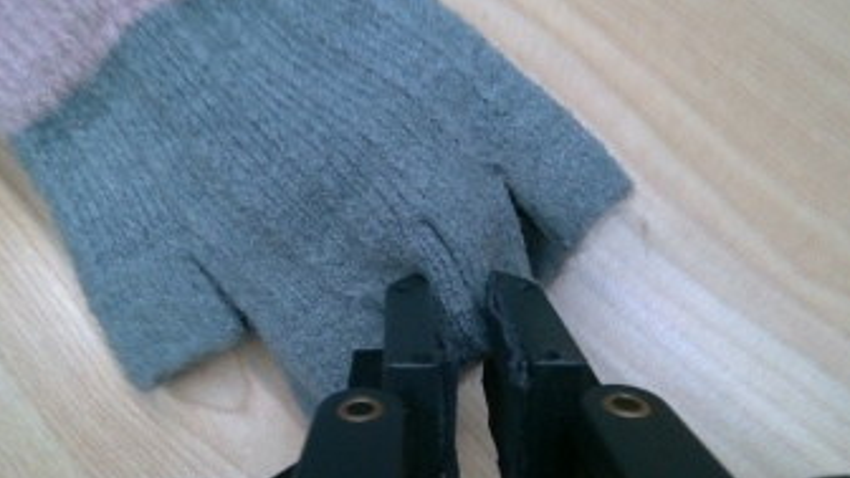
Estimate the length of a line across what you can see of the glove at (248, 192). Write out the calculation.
Actual size: about 12.3 cm
Endpoints: (41, 192), (628, 192)
Size in the image = 628 - 41 = 587 px
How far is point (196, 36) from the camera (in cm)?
10.6
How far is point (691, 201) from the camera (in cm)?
14.4
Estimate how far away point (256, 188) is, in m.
0.102
